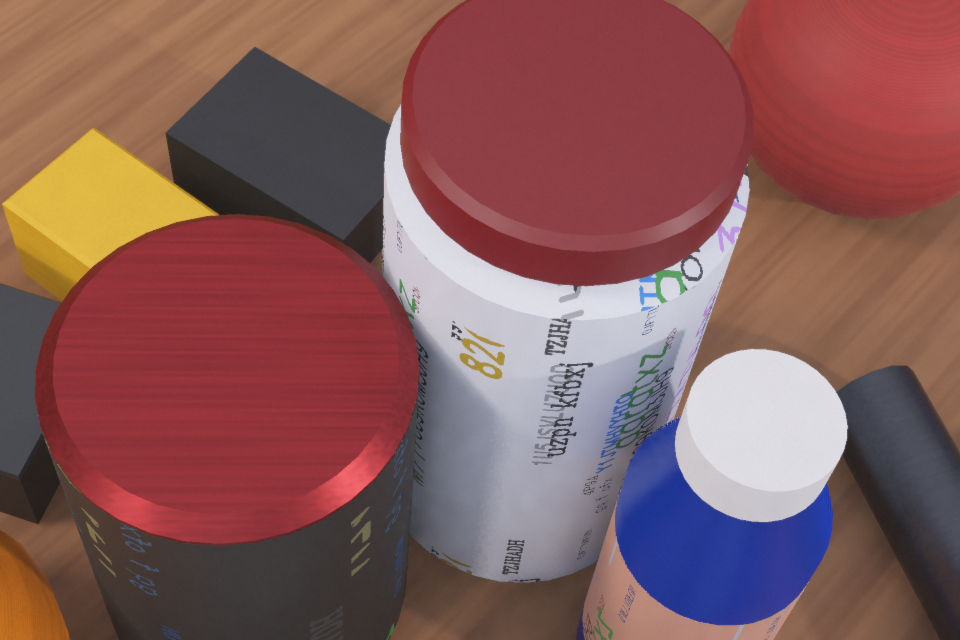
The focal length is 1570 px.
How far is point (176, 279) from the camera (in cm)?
31.0
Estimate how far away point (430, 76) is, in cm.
29.0
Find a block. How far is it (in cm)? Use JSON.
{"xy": [284, 153], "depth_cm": 43.5}
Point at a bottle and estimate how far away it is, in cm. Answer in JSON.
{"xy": [722, 508], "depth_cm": 29.3}
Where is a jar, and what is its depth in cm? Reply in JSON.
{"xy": [555, 260], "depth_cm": 27.7}
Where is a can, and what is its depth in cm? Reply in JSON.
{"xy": [236, 432], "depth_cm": 29.3}
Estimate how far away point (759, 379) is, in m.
0.29
